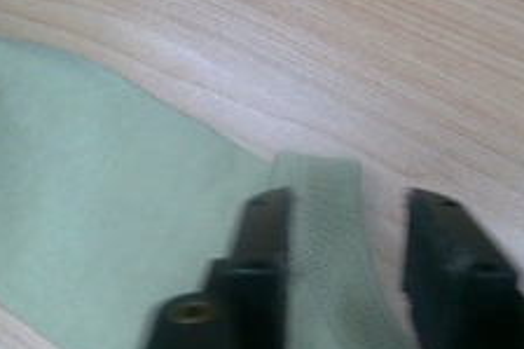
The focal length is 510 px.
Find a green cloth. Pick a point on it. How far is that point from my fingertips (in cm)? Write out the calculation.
Where the fingertips would meet: pixel (338, 240), depth: about 11.2 cm
Green cloth: pixel (71, 193), depth: about 15.9 cm
Ahead = object depth - fingertip depth = 15.9 - 11.2 = 4.7 cm
Right of the fingertips: about -8.0 cm
Down from the fingertips: about -1.2 cm
Straight-line distance = sqrt(ahead^2 + right^2 + down^2) = sqrt(4.7^2 + (-8.0)^2 + (-1.2)^2) = 9.4 cm
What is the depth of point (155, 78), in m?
0.172
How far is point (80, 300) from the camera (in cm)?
14.8
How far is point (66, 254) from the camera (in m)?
0.153
